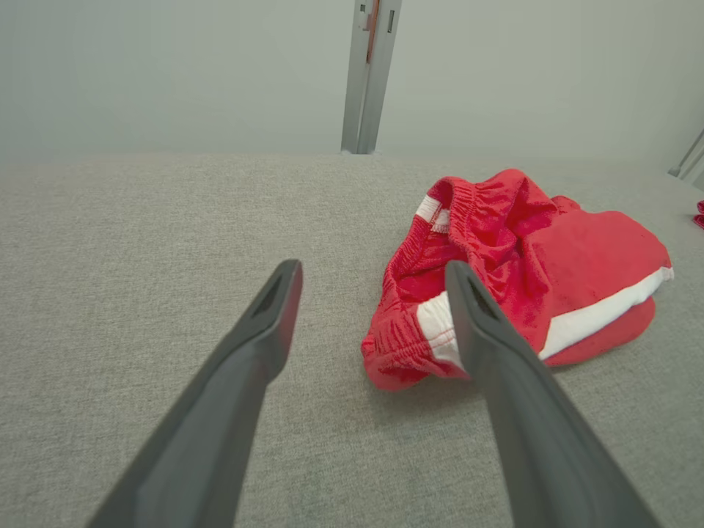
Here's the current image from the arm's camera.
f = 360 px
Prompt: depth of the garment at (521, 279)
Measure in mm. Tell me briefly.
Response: Somewhere near 218 mm.

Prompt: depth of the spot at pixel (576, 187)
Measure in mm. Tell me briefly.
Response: I'd estimate 445 mm.

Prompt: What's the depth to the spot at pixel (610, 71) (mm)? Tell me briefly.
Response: The camera is 760 mm from the spot at pixel (610, 71).

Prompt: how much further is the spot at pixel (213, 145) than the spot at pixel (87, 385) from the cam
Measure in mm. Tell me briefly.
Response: Depth difference is 504 mm.

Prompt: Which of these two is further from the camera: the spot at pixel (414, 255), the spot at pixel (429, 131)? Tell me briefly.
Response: the spot at pixel (429, 131)

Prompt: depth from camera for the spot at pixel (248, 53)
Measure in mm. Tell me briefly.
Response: About 597 mm from the camera.

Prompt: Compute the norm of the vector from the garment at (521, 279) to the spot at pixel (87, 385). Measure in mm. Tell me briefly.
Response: It comes to 250 mm.

